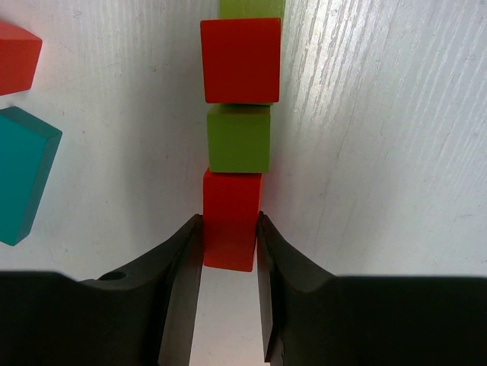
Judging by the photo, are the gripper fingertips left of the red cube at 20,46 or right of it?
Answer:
Right
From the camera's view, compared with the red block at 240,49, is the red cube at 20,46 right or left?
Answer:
Left
